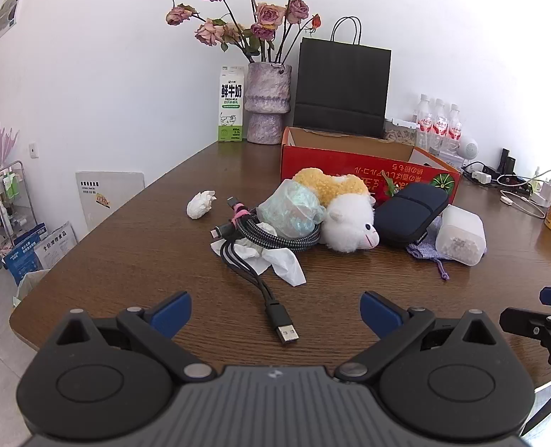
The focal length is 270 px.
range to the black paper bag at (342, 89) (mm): 638
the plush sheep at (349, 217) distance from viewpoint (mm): 257
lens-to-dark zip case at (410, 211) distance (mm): 290
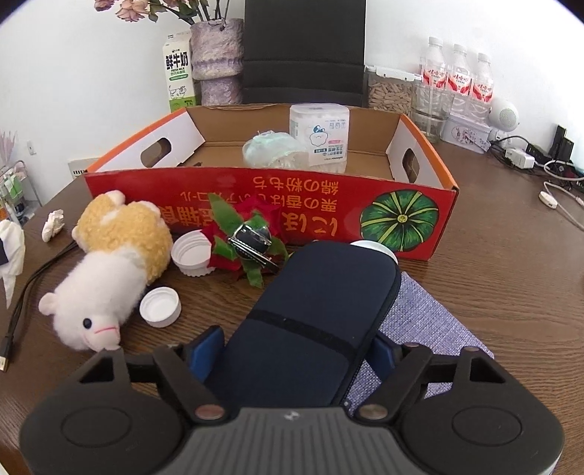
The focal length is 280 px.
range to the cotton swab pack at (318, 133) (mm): 281
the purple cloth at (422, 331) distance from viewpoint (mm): 159
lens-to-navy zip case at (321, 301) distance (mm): 126
